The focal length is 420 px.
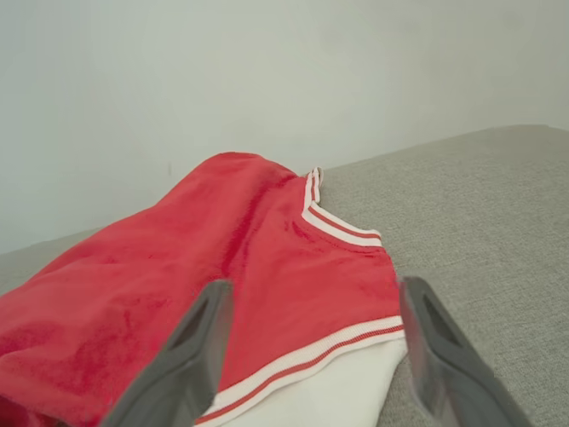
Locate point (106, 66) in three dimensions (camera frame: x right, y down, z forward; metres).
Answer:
(-0.219, -0.181, 0.583)

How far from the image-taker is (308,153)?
2.080ft

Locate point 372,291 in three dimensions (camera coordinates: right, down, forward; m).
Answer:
(0.052, 0.046, 0.237)

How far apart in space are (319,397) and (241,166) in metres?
0.26

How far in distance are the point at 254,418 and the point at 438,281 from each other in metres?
0.13

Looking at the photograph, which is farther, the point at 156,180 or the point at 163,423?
the point at 156,180

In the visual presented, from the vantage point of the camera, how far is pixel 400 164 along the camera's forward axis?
431 mm

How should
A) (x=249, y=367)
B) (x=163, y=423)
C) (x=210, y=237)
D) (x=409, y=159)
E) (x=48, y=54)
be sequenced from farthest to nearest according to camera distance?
(x=48, y=54), (x=409, y=159), (x=210, y=237), (x=249, y=367), (x=163, y=423)

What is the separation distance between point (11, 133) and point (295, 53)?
389 mm

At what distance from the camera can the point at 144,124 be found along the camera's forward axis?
0.61 m

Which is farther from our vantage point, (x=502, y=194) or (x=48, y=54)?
(x=48, y=54)

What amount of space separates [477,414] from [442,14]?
615 mm

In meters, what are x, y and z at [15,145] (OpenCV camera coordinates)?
(-0.355, -0.087, 0.613)

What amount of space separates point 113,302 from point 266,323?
87 mm

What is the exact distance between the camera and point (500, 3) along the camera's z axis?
57.0 centimetres

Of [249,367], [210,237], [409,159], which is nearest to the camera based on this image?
[249,367]

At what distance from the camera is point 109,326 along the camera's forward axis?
0.23m

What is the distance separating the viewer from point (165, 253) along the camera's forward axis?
0.999ft

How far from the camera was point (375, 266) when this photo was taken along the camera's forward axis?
0.26m

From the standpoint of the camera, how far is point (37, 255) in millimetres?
422

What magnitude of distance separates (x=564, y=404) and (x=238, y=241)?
9.02 inches

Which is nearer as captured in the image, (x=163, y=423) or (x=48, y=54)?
(x=163, y=423)

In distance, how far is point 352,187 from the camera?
15.64 inches
